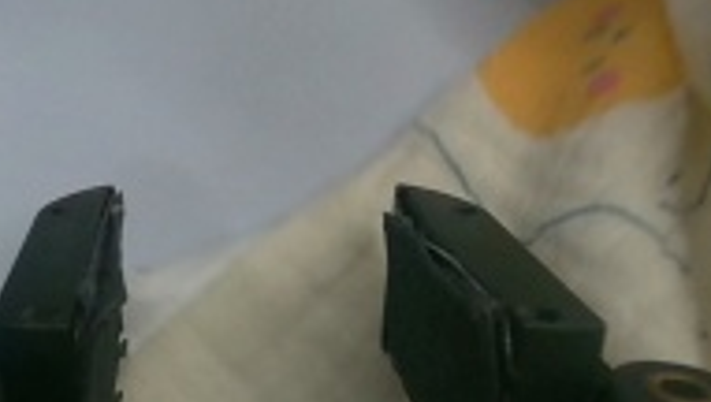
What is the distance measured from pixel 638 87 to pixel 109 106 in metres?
0.092

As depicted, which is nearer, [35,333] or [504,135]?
[35,333]

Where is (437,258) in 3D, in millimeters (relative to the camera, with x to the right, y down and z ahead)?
(8, 6, 91)

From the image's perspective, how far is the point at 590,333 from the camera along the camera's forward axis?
0.077 m

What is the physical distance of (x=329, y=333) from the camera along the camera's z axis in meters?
0.116

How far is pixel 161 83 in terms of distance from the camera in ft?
0.420

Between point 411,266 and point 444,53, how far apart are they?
7.1cm

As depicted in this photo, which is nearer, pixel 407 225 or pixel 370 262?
pixel 407 225

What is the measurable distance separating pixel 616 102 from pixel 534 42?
21 millimetres

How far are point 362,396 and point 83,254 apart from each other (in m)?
0.046

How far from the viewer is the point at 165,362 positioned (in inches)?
4.26

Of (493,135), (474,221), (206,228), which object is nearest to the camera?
(474,221)

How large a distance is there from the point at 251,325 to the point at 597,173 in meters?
0.060

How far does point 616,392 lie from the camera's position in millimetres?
73

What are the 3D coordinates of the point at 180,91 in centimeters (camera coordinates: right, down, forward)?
(-2.8, -1.8, 12.8)

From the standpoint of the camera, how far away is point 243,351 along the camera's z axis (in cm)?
11.3

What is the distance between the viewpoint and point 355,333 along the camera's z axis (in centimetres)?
11.7

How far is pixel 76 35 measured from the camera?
0.453 ft

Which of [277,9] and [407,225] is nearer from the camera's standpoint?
[407,225]

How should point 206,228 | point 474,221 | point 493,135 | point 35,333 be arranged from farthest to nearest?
1. point 493,135
2. point 206,228
3. point 474,221
4. point 35,333

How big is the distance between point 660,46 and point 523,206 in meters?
0.050

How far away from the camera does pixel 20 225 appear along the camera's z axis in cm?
12.3

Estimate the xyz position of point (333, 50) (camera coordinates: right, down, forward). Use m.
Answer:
(-0.005, -0.027, 0.148)
